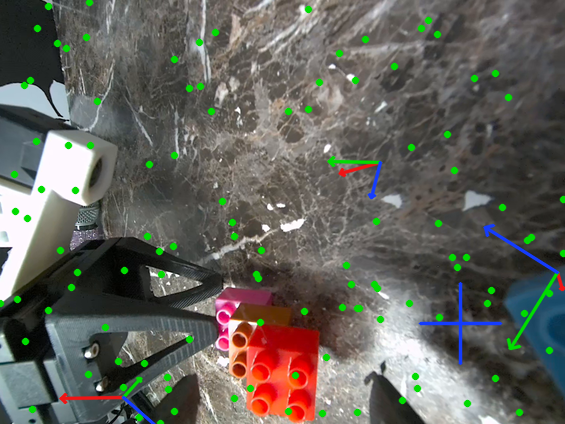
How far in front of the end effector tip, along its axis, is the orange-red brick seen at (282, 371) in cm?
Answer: 1.8
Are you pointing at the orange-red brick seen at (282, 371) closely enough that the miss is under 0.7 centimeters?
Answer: No.
